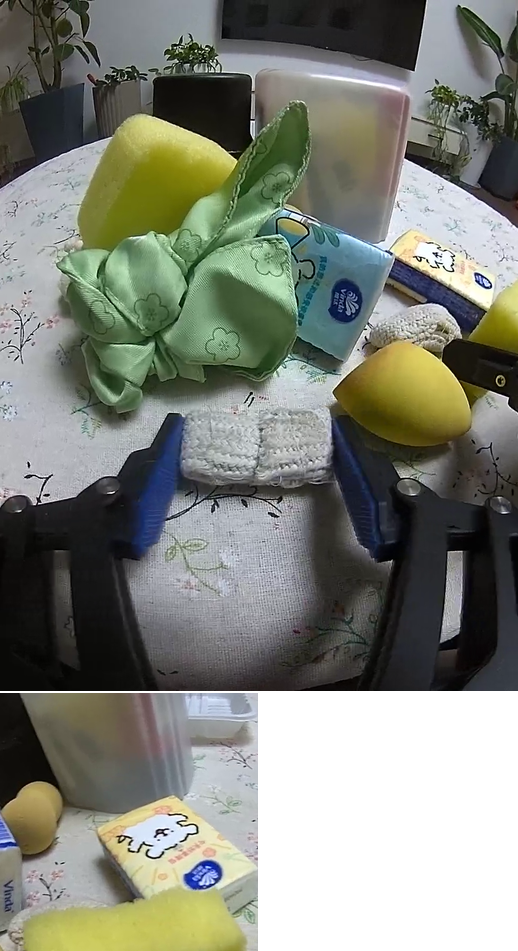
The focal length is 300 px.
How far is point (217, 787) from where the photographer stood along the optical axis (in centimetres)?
21.6

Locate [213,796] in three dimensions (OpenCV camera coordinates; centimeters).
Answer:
(6.0, -2.0, 20.8)

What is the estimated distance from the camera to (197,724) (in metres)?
0.265

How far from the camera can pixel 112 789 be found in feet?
0.659

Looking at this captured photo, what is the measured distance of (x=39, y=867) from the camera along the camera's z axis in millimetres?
182

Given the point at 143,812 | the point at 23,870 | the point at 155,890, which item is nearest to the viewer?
the point at 155,890

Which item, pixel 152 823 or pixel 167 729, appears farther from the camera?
pixel 167 729

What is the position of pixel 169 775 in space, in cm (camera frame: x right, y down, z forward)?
(2.6, -3.1, 19.4)

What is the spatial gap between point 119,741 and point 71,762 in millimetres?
39

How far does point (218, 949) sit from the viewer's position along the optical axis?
0.243 ft

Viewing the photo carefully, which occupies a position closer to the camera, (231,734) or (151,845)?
(151,845)

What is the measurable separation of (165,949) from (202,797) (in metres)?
0.151

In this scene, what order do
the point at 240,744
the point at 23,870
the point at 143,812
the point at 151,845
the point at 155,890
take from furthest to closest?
the point at 240,744 → the point at 23,870 → the point at 143,812 → the point at 151,845 → the point at 155,890

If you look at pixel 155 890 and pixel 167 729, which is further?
pixel 167 729

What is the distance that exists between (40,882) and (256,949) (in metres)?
0.128

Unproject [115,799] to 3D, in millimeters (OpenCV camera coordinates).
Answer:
(-10, -16, 205)

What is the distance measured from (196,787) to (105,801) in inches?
2.72

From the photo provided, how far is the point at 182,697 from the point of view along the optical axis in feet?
0.632

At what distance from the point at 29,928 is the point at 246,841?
0.135 meters

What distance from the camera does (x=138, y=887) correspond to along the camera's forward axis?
0.124m

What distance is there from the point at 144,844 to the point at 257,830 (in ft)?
0.261

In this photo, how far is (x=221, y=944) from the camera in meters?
0.074

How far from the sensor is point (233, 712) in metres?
0.331
